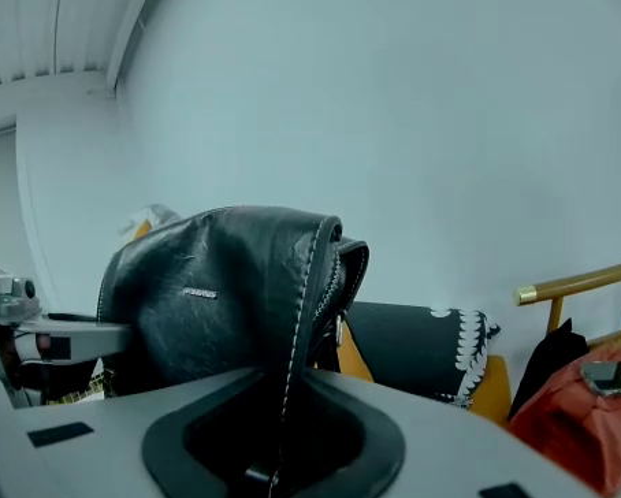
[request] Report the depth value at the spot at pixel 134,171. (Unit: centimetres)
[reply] 128.7 centimetres
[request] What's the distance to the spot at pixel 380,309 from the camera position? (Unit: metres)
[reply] 0.526 metres
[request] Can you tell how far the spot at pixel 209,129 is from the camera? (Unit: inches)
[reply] 27.8 inches
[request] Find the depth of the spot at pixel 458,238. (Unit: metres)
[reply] 0.400 metres
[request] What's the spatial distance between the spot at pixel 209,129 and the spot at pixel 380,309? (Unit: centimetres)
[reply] 88.2 centimetres
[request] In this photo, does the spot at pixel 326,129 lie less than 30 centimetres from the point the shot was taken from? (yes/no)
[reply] no
